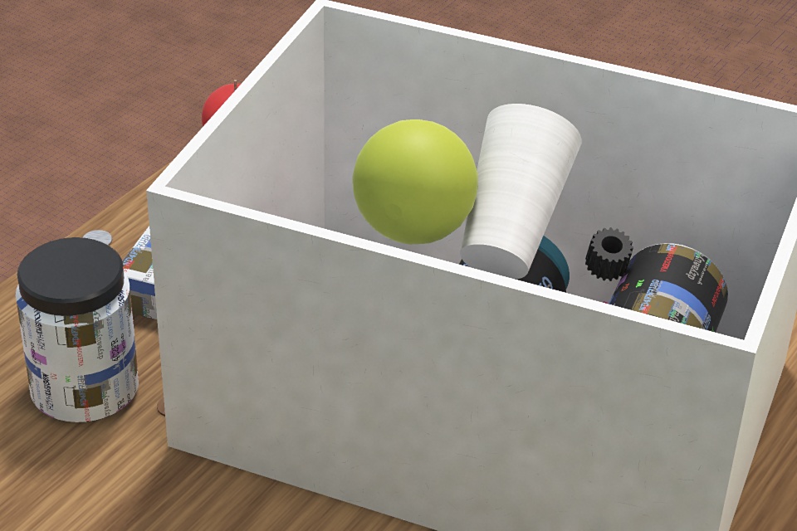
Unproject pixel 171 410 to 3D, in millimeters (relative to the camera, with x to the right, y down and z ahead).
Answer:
(-155, 99, 1155)

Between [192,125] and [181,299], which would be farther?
[192,125]

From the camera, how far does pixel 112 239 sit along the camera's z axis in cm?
136.4

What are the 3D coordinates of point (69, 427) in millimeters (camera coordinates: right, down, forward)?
(-232, 114, 1193)

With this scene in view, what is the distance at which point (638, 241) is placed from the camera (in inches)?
48.83

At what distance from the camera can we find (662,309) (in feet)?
3.641

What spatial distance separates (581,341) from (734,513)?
23.3 centimetres

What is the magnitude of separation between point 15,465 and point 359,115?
1.176 feet

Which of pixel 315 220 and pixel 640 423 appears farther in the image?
pixel 315 220

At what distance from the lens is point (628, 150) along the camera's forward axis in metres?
1.197

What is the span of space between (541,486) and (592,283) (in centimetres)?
25.7

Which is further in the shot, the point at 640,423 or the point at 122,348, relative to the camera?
the point at 122,348

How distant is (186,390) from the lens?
113.7 cm

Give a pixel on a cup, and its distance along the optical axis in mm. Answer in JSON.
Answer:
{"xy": [517, 187], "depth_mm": 1095}

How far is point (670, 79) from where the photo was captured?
3.798 feet

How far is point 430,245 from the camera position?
131.8cm

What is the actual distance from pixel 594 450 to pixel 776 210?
259 millimetres

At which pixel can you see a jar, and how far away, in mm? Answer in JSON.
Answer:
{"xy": [77, 329], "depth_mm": 1137}

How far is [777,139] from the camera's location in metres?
1.146
